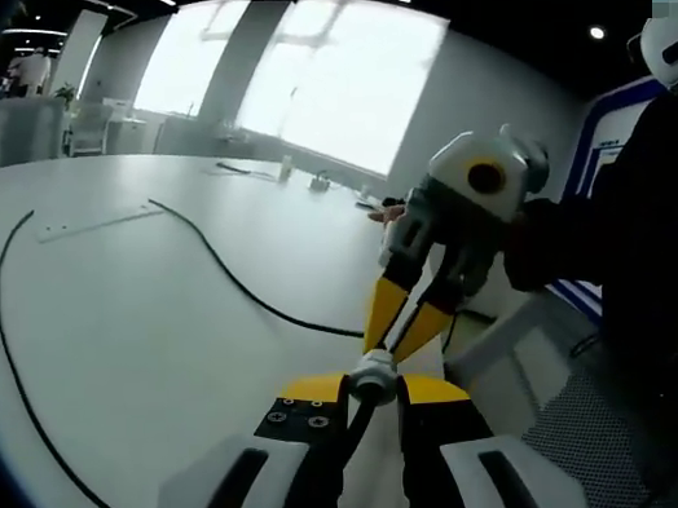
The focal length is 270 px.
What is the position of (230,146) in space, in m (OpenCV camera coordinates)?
(-1.222, -1.170, 2.710)

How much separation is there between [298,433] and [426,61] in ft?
9.189

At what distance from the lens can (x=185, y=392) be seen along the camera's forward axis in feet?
0.600

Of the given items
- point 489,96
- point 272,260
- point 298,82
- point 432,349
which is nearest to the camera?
point 432,349

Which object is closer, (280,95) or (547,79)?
(547,79)

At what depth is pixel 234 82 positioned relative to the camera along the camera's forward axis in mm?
2565

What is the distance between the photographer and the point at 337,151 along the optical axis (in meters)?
2.511

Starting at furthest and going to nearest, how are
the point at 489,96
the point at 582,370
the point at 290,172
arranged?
the point at 489,96 → the point at 290,172 → the point at 582,370

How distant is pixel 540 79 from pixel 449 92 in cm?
97.6

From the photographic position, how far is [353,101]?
2326 millimetres

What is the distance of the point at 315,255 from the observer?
0.570 m

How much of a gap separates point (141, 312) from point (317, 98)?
2.708m

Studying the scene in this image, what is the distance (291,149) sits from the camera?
264.1 cm

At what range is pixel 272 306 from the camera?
1.143ft

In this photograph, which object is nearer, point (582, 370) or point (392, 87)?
point (582, 370)

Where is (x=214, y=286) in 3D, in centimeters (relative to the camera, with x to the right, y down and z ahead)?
(-16.9, 4.3, 34.2)

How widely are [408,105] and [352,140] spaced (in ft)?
2.038

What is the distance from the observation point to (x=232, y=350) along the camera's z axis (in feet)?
0.825

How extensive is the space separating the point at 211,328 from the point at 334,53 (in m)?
2.880

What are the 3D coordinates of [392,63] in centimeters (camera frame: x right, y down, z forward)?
(45.3, -180.7, 211.0)

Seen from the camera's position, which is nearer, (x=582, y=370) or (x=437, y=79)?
(x=582, y=370)

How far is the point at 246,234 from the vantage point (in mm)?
547

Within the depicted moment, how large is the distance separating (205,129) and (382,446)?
125.66 inches
